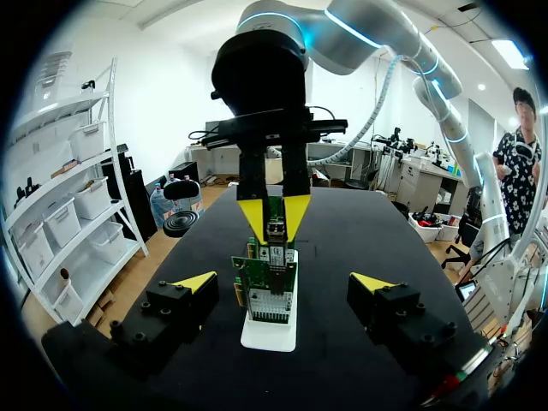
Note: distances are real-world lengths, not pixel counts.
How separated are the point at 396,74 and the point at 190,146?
3696mm

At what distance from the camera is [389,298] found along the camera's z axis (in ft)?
0.21

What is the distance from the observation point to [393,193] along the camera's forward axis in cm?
250.7

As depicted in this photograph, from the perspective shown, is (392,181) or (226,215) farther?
(392,181)

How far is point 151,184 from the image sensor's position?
73.45 inches

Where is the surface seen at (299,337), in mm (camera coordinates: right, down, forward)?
(25, 193, 220)

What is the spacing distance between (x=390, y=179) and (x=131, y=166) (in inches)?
134.07

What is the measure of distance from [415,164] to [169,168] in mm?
3175

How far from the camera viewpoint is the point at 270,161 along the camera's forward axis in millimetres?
1785

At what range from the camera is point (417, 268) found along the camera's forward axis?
324mm

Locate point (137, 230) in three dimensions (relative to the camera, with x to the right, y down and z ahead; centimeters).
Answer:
(-127.1, 18.7, 119.7)

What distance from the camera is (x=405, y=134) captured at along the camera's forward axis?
7.706 ft

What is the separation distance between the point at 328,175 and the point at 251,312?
112.41 inches

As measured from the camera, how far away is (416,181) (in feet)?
5.00

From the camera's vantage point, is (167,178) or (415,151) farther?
(167,178)

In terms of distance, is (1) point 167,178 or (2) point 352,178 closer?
(1) point 167,178

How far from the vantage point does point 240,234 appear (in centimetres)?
46.0

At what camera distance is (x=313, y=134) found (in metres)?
0.15

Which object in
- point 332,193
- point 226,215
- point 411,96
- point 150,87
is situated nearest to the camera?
point 226,215

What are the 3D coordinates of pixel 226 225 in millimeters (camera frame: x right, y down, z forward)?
(-158, 46, 493)

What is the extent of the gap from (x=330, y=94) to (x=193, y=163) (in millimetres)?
2391

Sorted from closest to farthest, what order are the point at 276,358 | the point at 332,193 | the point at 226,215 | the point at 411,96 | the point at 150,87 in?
the point at 276,358
the point at 226,215
the point at 332,193
the point at 150,87
the point at 411,96

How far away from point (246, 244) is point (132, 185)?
1604mm
